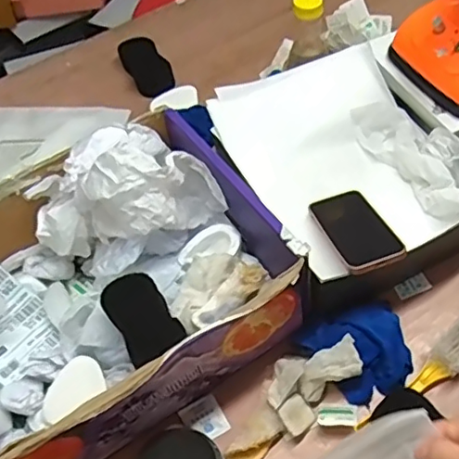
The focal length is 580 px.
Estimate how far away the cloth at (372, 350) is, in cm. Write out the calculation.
Edge pixels: (299, 348), (397, 314)
Actual size ≈ 12.4 cm
Apparent size = √((397 − 299)² + (348 − 314)²) = 104 px
Distance = focal length × actual size ÷ apparent size = 580 × 12.4 ÷ 104 = 69.2 cm
